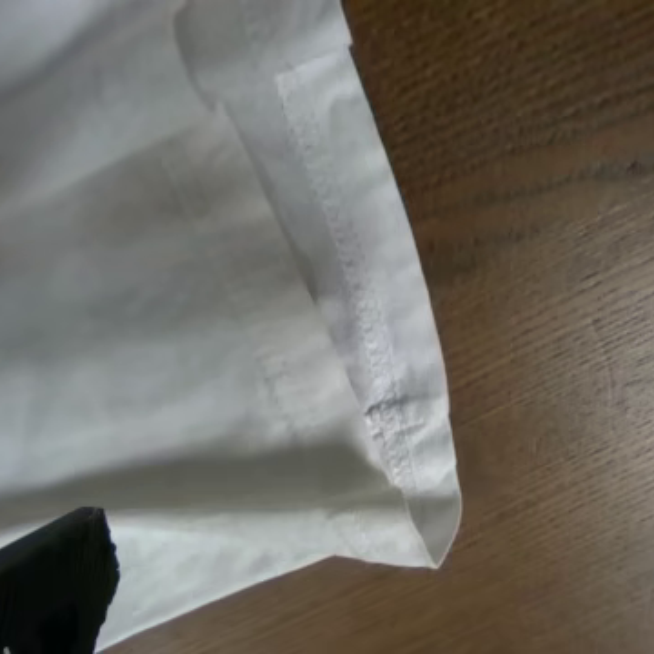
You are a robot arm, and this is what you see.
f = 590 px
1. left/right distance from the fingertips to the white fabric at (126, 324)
70 millimetres left
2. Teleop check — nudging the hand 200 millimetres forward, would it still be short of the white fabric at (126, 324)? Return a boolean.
False
